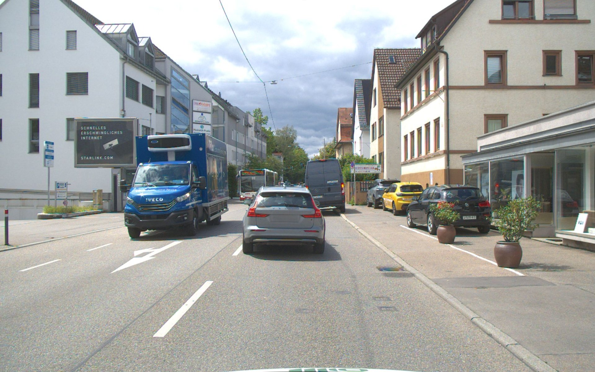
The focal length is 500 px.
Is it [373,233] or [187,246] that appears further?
[373,233]

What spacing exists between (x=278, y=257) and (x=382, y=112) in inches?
1281

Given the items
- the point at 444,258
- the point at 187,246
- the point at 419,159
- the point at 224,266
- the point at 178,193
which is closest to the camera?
the point at 224,266

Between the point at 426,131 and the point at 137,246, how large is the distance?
1839 cm

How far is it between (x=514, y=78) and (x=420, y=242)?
1392cm

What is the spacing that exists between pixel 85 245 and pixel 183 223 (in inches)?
108

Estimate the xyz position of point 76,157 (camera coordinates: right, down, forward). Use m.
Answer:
(-13.59, -1.48, 30.09)

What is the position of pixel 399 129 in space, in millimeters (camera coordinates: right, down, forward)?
(7620, -4027, 39359)

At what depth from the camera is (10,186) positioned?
3734cm

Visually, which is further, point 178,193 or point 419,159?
point 419,159

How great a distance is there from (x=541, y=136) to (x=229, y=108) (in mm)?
65116

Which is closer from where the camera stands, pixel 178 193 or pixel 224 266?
pixel 224 266

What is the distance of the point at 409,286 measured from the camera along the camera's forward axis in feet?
25.6

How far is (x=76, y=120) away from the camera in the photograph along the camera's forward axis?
30.1m

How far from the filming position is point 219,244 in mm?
12944

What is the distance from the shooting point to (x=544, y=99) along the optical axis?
2350cm

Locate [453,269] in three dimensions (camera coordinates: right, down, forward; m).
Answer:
(2.73, 1.50, 9.05)

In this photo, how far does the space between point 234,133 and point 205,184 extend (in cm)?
6032

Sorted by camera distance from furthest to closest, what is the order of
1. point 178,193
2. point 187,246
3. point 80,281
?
point 178,193
point 187,246
point 80,281

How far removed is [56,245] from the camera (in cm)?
1364

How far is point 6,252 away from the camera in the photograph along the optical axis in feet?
41.2

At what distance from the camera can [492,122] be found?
23821 mm

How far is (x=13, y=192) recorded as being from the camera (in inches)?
1469
